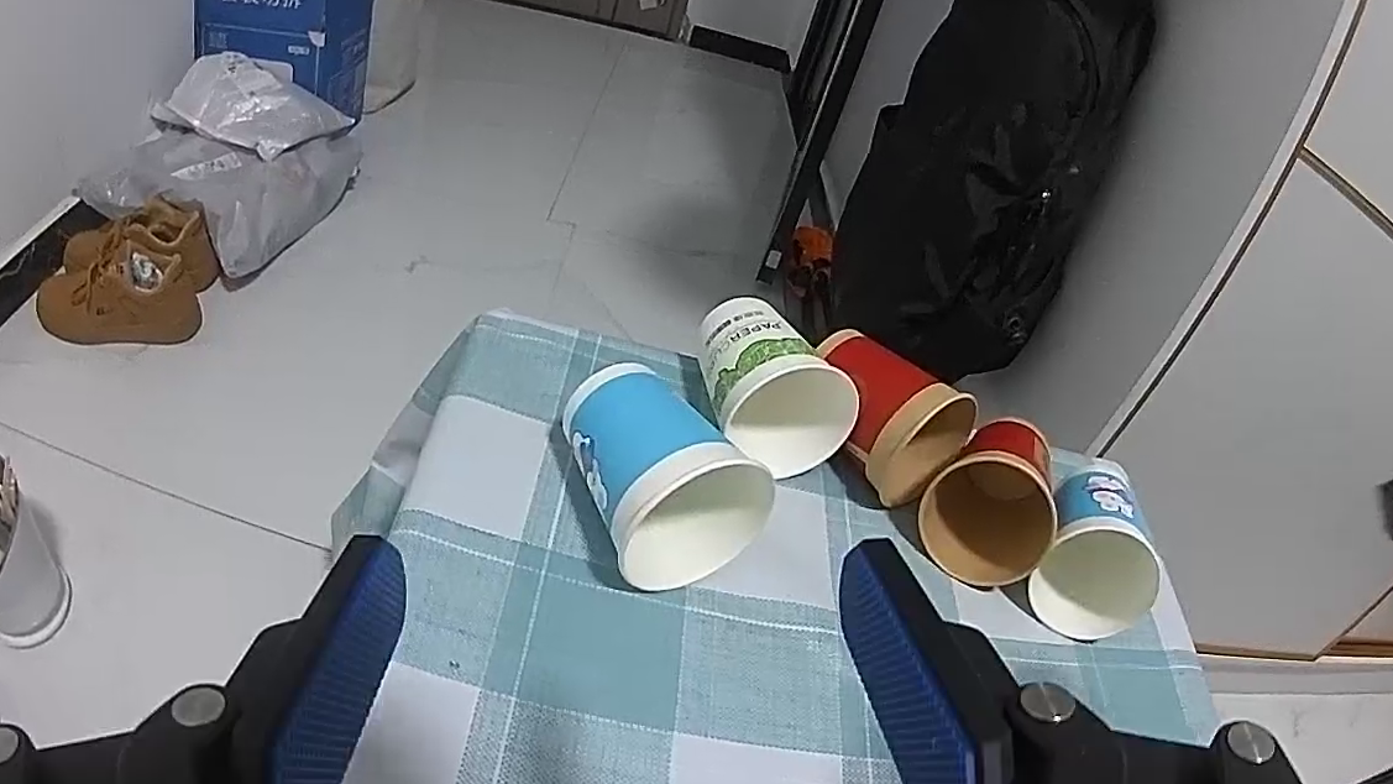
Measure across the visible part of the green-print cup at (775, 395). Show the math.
Real span ≈ 9.4 cm
Edge pixels: (701, 326), (835, 451)
Span in pixels = √((835 - 701)² + (451 - 326)²) = 183 px
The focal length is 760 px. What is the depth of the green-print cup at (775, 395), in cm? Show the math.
Depth = focal length · real span / span in pixels = 760 · 9.4 / 183 = 39.0 cm
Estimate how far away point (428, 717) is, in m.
0.238
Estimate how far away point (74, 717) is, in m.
0.509
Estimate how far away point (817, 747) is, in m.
0.261
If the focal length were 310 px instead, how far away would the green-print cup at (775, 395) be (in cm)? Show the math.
Depth = focal length · real span / span in pixels = 310 · 9.4 / 183 = 15.9 cm
